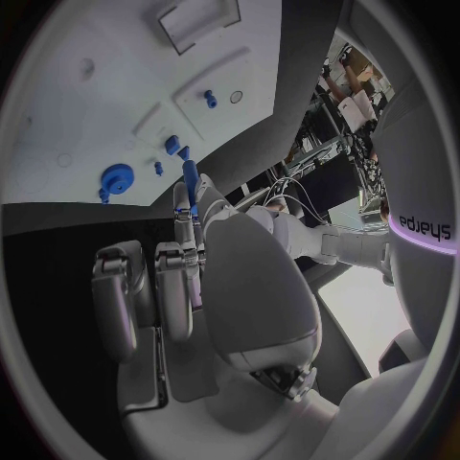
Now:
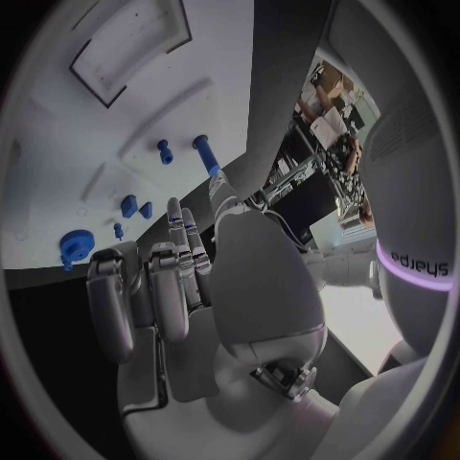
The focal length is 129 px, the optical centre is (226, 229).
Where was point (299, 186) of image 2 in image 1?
[322, 166]
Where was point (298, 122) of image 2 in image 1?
[325, 100]
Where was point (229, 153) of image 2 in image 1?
[258, 113]
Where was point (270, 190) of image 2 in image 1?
[293, 165]
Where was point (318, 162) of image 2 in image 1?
[343, 144]
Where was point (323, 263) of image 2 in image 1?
[338, 237]
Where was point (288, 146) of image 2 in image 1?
[314, 124]
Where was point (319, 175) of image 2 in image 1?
[343, 158]
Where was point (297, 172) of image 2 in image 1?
[321, 151]
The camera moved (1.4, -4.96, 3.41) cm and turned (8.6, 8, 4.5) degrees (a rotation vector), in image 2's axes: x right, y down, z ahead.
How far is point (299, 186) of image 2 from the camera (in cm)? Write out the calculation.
In image 1: (322, 166)
Lens distortion: too large to triangulate
Depth by eye: about 114.3 cm
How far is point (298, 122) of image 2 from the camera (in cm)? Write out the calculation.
In image 1: (325, 100)
Lens distortion: too large to triangulate
Depth by eye: about 100.0 cm
